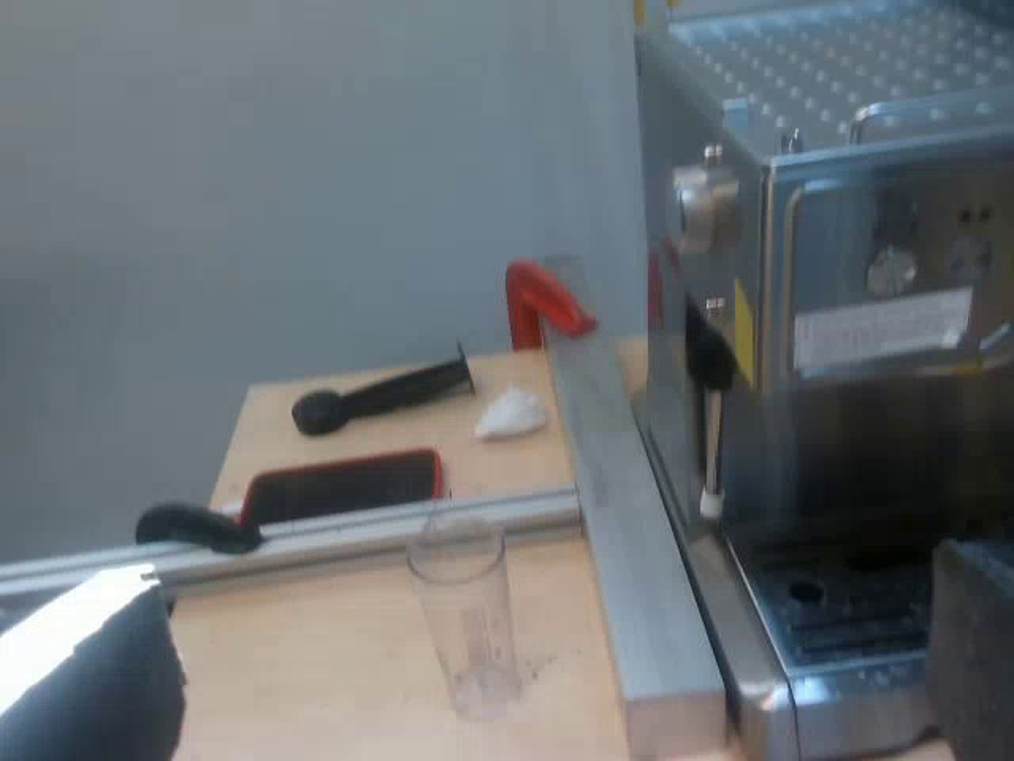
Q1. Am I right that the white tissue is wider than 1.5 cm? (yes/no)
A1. Yes.

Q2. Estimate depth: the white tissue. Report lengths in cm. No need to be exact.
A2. 77 cm.

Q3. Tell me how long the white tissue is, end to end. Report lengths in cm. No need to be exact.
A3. 5 cm.

